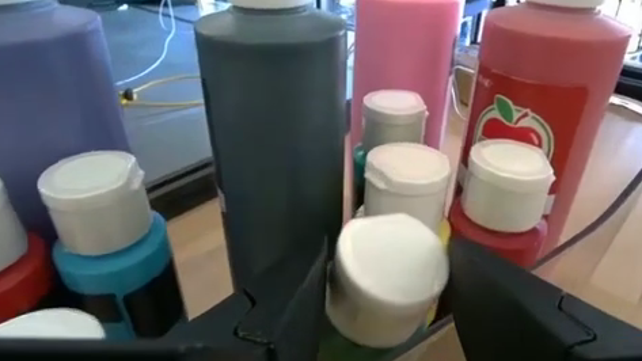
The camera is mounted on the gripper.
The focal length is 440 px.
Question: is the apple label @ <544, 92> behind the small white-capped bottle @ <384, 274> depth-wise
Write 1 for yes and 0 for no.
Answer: 1

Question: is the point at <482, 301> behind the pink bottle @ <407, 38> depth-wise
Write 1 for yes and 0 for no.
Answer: 0

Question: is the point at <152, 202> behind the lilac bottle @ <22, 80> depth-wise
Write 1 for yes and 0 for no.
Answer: 1

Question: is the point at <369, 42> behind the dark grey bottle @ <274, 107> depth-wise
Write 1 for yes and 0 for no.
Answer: 1

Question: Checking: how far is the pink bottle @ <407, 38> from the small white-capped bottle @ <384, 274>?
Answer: 12.3cm

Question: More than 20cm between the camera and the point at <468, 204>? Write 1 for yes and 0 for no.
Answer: 0

